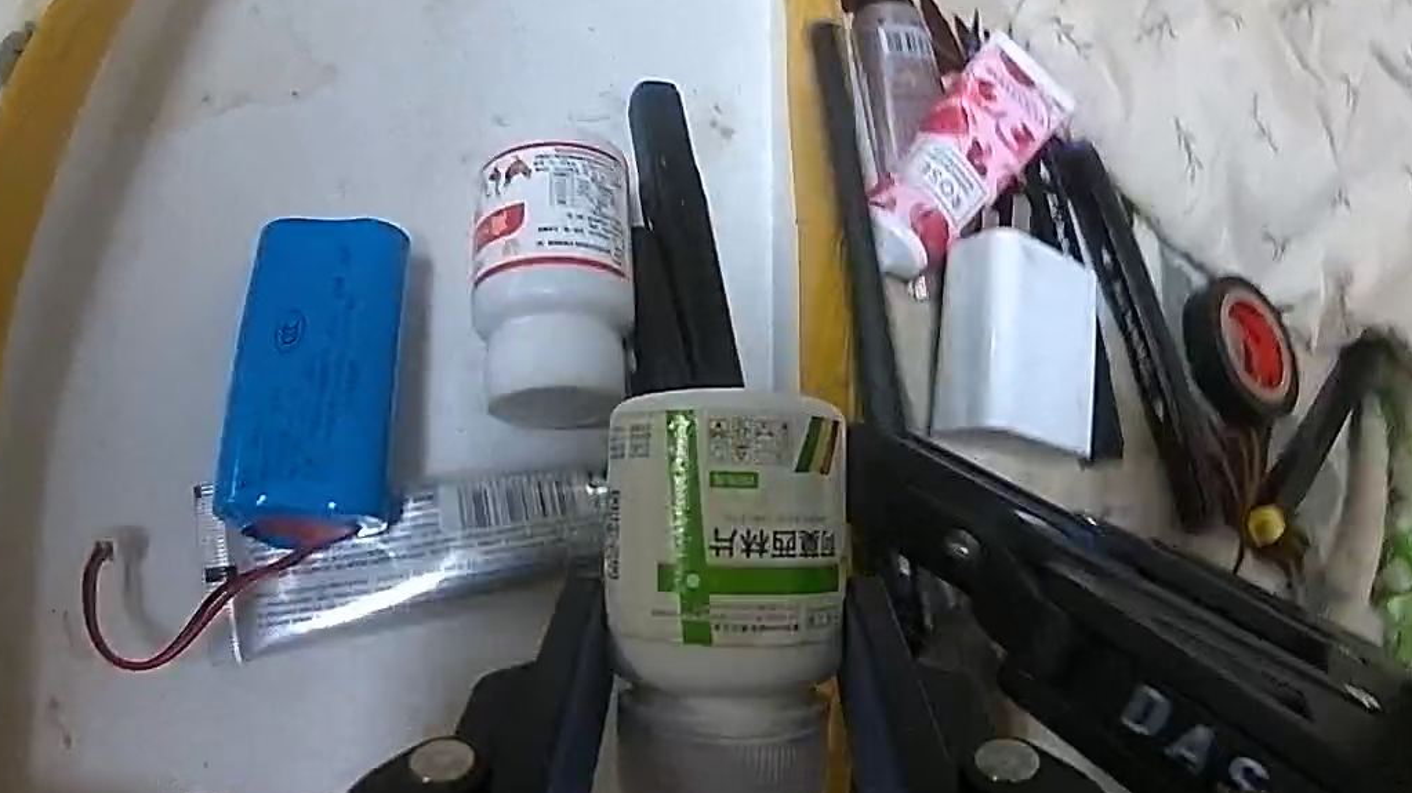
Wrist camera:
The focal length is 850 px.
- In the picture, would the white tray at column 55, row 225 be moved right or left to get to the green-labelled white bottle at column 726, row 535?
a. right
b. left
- a.
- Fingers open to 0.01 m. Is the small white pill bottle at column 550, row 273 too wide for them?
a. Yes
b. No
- a.
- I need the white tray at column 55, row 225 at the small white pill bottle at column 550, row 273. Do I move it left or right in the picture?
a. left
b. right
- b.
